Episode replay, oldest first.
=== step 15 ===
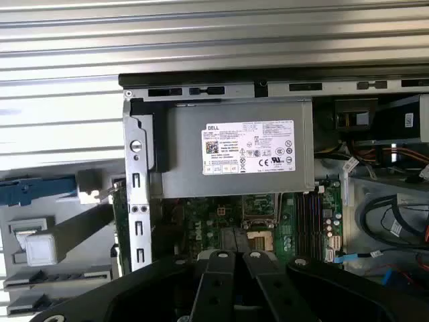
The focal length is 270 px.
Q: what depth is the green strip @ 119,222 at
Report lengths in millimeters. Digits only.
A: 303
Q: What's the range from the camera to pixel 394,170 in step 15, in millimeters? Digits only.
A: 359
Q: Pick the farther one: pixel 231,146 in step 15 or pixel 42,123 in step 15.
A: pixel 42,123 in step 15
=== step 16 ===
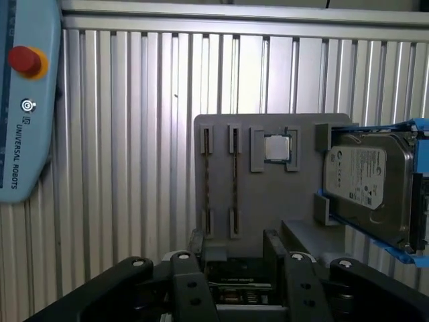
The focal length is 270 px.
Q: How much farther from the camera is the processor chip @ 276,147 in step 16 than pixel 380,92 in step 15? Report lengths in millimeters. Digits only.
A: 130
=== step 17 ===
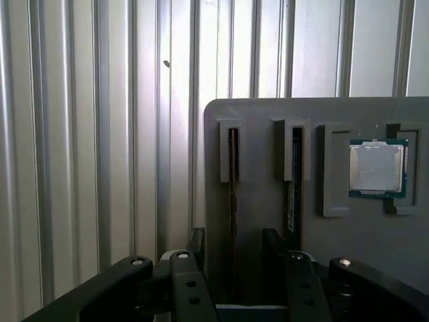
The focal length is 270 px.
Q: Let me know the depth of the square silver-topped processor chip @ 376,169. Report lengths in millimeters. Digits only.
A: 164
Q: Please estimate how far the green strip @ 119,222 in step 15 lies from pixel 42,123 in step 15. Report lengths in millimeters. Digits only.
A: 198
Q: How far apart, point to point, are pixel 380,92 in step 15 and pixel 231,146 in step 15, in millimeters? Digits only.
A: 128
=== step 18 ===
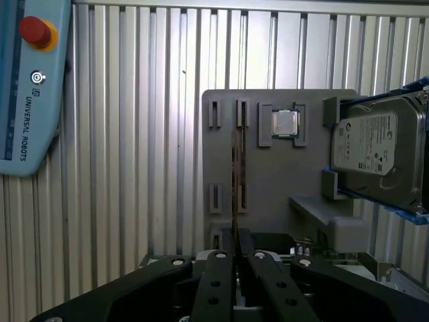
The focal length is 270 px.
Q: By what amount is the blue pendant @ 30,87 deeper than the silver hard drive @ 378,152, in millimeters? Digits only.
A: 59
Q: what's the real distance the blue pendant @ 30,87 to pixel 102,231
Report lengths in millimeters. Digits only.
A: 203
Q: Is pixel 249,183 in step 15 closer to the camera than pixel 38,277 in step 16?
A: Yes.
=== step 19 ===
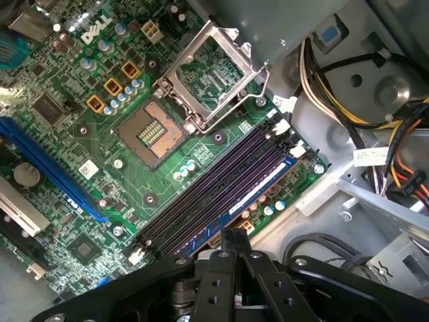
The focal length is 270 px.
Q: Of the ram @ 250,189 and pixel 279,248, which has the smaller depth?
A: ram @ 250,189
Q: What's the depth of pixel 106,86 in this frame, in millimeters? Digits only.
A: 196
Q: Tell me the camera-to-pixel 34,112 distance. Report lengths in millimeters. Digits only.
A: 206
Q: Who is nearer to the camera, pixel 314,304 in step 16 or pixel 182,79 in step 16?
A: pixel 314,304 in step 16
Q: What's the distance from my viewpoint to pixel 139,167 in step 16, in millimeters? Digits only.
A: 355
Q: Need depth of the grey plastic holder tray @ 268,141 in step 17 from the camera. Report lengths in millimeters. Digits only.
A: 167
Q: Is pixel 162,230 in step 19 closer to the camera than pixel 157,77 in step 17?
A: No.
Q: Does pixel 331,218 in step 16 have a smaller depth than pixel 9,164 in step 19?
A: No.
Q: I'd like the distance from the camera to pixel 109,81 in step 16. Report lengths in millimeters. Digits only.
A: 344
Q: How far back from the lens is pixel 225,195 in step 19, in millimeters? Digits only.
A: 212
